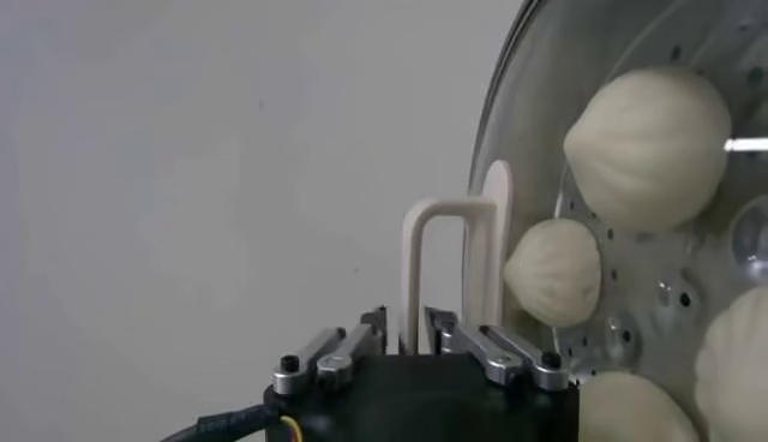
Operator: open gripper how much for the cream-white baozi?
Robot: Around 6.7 cm.
